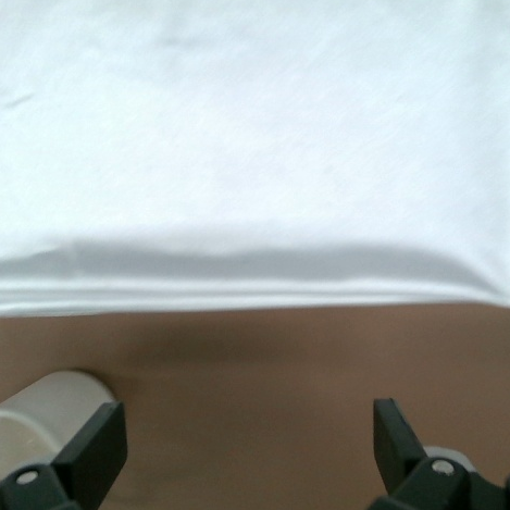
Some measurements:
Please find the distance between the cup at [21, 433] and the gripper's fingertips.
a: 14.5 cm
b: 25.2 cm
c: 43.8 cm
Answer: b
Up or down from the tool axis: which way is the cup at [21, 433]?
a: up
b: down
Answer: b
